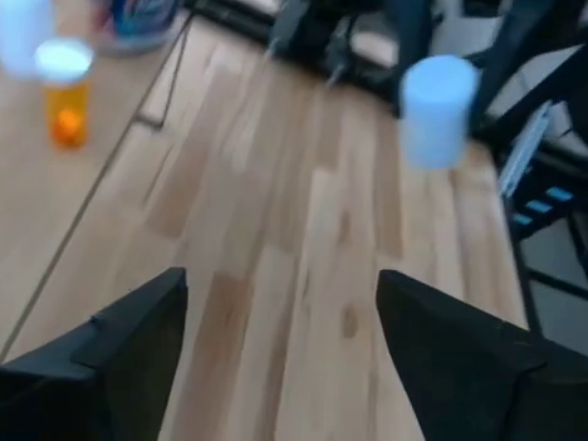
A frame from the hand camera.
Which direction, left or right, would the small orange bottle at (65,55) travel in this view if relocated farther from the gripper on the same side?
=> left
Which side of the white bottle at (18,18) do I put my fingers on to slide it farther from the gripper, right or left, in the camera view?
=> right
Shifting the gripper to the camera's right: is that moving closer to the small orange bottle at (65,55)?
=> no
